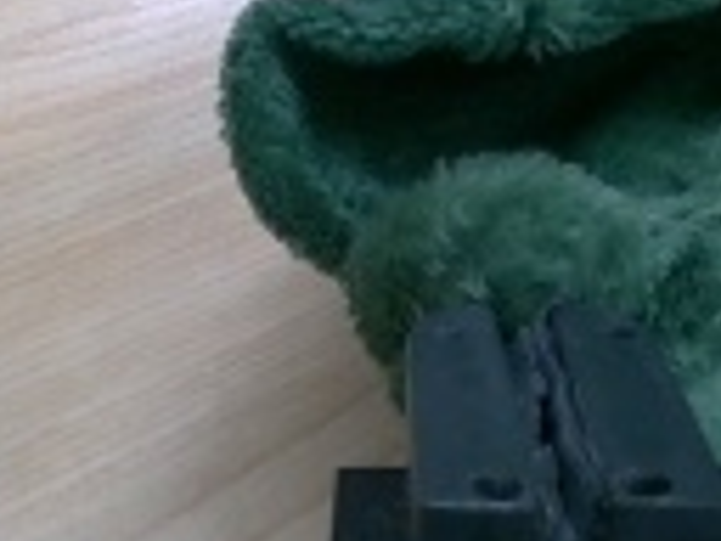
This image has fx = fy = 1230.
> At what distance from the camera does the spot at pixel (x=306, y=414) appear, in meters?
0.205 m
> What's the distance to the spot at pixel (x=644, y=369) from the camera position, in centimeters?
9.3 cm
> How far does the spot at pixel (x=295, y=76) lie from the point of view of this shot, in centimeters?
14.1 cm
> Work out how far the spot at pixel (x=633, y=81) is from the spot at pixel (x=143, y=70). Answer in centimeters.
11.9 cm
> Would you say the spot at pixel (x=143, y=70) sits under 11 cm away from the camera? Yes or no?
no
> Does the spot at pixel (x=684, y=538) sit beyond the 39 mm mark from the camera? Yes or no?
yes
